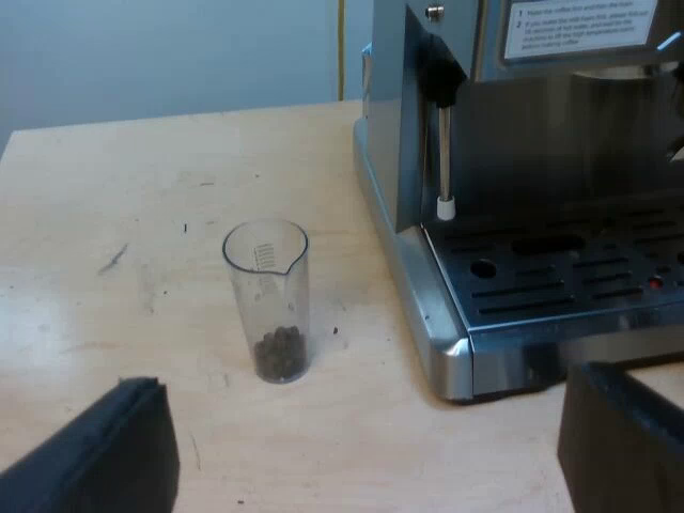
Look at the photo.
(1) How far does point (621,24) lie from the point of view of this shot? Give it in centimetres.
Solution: Estimated at 29.2 centimetres.
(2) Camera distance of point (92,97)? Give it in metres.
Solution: Looks like 1.098 metres.
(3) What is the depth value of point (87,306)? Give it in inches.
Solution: Point (87,306) sits about 20.2 inches away.
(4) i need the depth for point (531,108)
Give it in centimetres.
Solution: Its depth is about 44.6 centimetres.
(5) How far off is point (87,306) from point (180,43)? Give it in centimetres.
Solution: That's roughly 69.0 centimetres.
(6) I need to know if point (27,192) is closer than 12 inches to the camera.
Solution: No.
